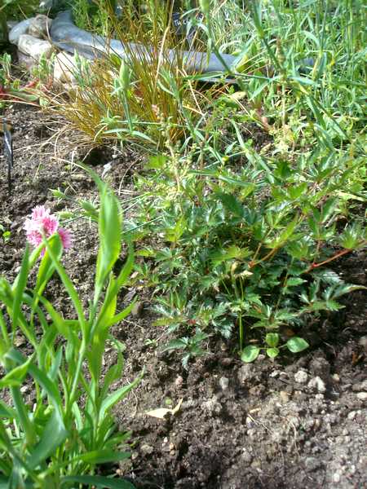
1. How wide should I open the fingers to get around the green leaf at (107, 238)?
1.6cm
2. How long is the green leaf at (107, 238) physically?
9.0cm
3. In this picture, how far from the camera is the green leaf at (107, 238)?
64.9cm
